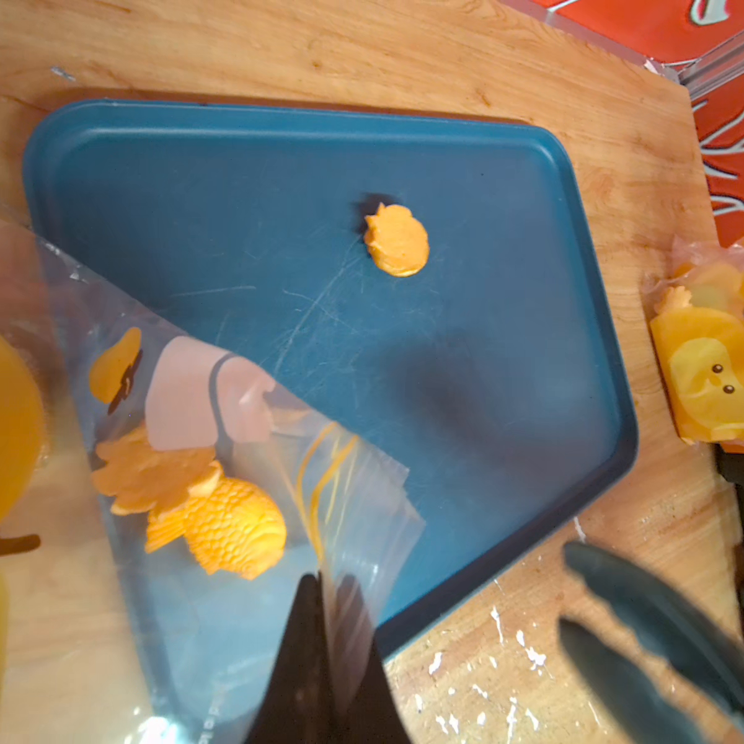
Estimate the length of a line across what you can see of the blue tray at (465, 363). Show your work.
Physical size ≈ 32.7 cm
Edges: (232, 106), (570, 518)
Size in the image = √((570 − 232)² + (518 − 106)²) = 533 px
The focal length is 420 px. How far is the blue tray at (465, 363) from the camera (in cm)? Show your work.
Depth = focal length × physical size / size in the image = 420 × 32.7 / 533 = 25.8 cm
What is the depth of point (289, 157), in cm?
22.9
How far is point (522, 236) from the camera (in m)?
0.321
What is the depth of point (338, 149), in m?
0.246
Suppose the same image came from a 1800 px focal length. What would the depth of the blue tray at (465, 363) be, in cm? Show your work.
Depth = focal length × physical size / size in the image = 1800 × 32.7 / 533 = 110.4 cm
